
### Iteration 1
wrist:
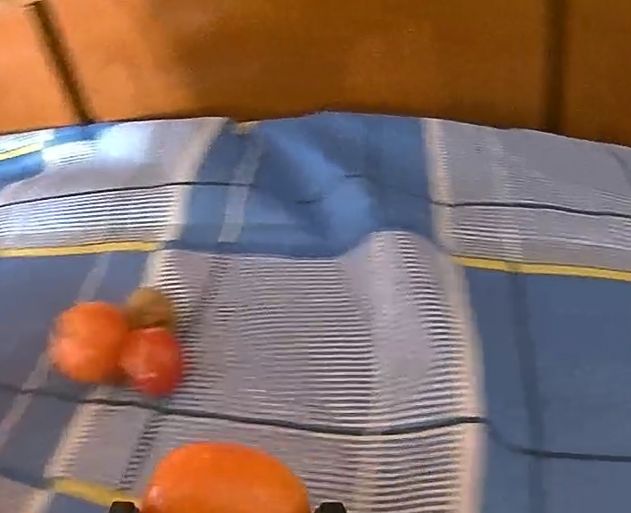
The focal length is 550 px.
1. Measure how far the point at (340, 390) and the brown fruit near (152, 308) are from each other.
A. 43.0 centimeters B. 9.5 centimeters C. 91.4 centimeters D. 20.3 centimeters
B. 9.5 centimeters
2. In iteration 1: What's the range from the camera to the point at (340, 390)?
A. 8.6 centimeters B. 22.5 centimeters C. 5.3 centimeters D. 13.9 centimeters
B. 22.5 centimeters
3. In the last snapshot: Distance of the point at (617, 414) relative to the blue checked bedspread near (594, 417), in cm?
1.1 centimeters

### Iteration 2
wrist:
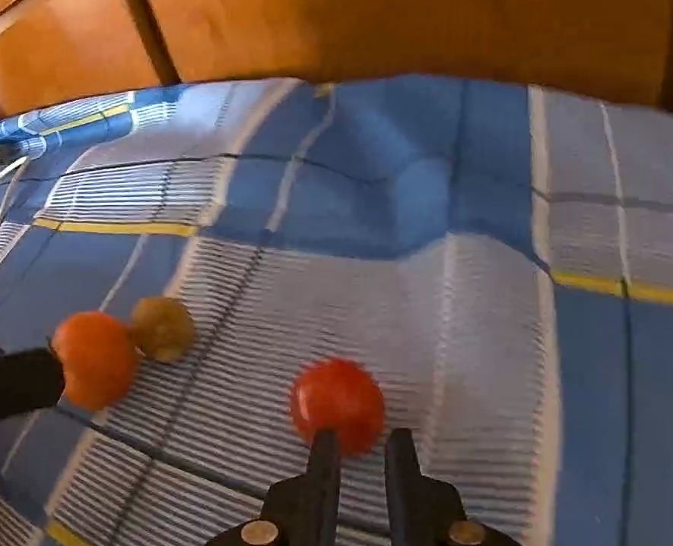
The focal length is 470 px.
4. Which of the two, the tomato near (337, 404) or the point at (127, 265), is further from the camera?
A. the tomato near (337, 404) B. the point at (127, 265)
B. the point at (127, 265)
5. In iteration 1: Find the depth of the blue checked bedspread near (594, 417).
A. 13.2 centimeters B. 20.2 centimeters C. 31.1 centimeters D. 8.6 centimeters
B. 20.2 centimeters
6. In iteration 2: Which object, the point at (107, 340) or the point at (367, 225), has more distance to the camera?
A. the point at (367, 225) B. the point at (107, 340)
A. the point at (367, 225)

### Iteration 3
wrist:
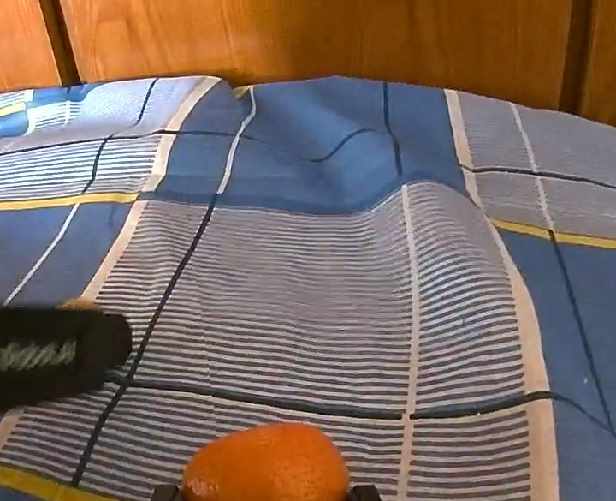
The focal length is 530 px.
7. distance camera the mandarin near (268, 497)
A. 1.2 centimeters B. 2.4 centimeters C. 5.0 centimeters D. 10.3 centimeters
D. 10.3 centimeters
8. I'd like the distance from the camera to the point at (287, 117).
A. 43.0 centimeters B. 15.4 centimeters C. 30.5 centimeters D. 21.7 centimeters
C. 30.5 centimeters
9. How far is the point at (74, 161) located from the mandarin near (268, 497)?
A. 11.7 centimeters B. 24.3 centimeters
B. 24.3 centimeters
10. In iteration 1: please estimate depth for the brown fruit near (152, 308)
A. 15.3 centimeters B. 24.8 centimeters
B. 24.8 centimeters
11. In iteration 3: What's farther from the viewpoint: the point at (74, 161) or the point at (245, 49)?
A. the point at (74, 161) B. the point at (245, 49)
B. the point at (245, 49)
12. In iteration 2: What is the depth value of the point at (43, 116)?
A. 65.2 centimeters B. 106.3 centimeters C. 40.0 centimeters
C. 40.0 centimeters
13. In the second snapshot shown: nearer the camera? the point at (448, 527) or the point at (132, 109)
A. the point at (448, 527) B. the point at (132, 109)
A. the point at (448, 527)
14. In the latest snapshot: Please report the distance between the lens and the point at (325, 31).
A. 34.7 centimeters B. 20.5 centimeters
A. 34.7 centimeters
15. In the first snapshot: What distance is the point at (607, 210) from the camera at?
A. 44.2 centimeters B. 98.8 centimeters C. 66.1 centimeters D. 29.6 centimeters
D. 29.6 centimeters
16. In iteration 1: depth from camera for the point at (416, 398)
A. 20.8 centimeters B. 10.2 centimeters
A. 20.8 centimeters
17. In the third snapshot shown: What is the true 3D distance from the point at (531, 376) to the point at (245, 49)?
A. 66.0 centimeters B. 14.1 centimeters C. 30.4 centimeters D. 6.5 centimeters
C. 30.4 centimeters
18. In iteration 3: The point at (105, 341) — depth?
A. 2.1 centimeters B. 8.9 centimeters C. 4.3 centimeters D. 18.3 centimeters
B. 8.9 centimeters
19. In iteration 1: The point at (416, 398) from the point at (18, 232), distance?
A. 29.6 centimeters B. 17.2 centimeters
A. 29.6 centimeters
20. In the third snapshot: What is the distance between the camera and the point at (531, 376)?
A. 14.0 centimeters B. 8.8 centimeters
A. 14.0 centimeters
